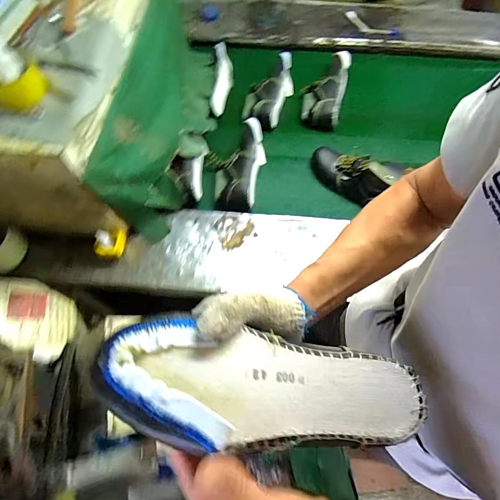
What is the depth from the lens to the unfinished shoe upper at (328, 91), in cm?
112.3
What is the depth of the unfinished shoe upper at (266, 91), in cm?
110.7
